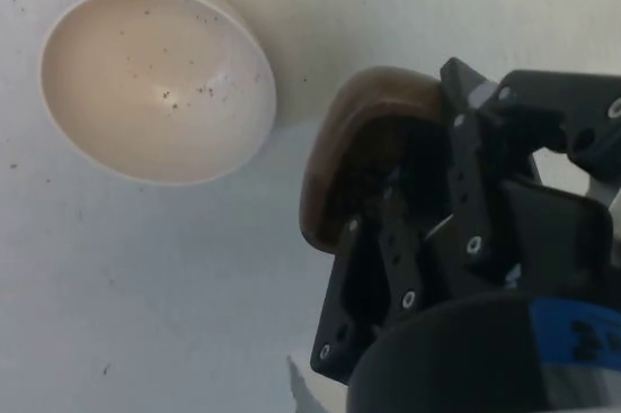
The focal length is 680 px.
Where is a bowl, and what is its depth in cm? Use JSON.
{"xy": [159, 83], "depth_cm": 40.8}
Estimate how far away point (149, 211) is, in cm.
47.6
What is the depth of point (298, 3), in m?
0.388
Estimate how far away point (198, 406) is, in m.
0.626
